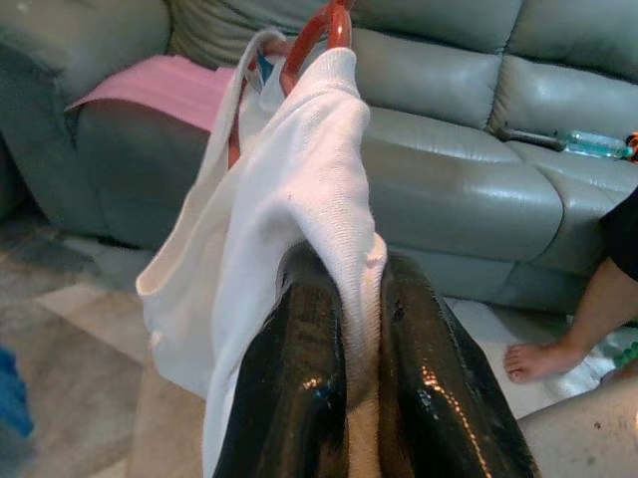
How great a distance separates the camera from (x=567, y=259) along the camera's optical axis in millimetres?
970

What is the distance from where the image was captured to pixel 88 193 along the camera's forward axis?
0.949 m

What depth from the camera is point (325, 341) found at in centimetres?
6.1

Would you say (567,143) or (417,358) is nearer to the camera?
(417,358)

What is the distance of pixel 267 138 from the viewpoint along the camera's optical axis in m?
0.125

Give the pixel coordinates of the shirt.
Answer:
[298, 189]

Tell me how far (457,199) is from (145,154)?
689 mm

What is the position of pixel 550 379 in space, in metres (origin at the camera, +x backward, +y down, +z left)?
(-1.025, 0.367, -0.586)

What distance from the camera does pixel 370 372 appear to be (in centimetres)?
7.1

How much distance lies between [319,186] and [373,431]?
48mm

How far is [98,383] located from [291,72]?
883 mm

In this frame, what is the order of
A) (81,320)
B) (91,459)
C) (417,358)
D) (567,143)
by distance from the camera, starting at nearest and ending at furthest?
(417,358), (91,459), (81,320), (567,143)

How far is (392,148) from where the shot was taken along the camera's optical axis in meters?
0.921

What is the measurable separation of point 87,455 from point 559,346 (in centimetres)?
104.4

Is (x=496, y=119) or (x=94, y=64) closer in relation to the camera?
(x=94, y=64)

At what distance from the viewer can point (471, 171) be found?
91.6 cm

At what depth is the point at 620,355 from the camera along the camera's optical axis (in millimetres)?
1154

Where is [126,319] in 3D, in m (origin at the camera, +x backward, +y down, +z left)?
(-0.945, 0.193, 0.462)
